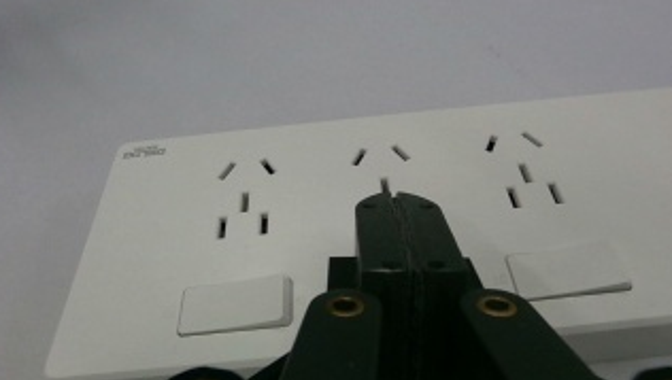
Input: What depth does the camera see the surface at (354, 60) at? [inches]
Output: I'd say 9.0 in.
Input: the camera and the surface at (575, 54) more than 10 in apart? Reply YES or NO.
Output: NO
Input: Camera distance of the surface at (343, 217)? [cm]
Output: Somewhere near 13.7 cm.
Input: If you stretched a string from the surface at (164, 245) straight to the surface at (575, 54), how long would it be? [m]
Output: roughly 0.199 m
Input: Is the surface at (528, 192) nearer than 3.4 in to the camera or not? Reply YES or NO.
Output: NO
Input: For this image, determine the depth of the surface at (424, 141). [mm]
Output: It's roughly 154 mm from the lens.
